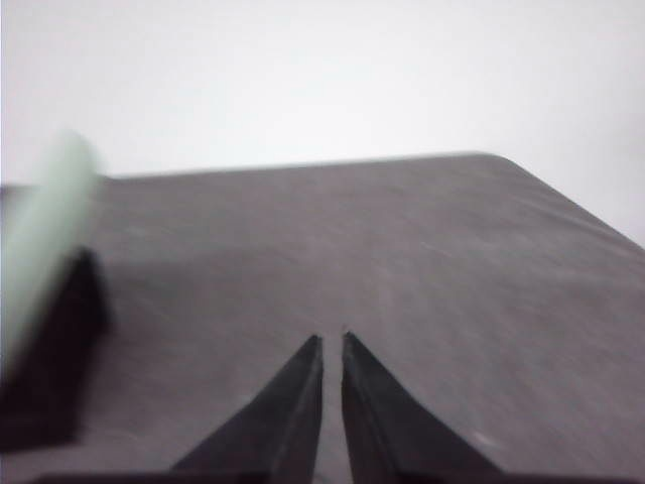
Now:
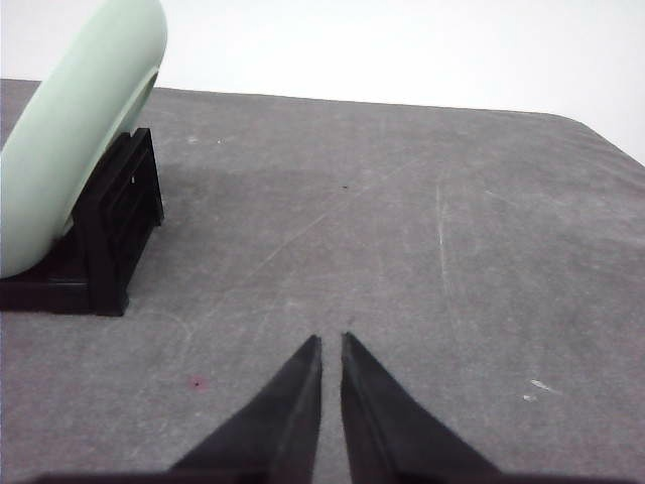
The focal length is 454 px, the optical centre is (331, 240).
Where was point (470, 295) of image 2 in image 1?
[414, 359]
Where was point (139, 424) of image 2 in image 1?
out of view
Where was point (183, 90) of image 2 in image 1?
[124, 177]
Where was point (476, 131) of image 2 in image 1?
[409, 181]
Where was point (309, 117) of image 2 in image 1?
[250, 189]
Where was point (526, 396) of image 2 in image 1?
hidden
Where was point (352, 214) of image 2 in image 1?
[298, 288]
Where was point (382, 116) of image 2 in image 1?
[320, 177]
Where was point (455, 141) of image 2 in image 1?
[390, 195]
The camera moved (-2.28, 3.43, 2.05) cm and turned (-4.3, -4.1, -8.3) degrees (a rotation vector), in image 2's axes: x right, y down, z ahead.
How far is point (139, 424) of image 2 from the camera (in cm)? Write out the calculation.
Match in image 1: out of view, so can't triangulate
Estimated depth ≈ 22.4 cm
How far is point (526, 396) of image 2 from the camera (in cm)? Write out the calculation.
Match in image 1: hidden, so can't triangulate
Estimated depth ≈ 25.6 cm
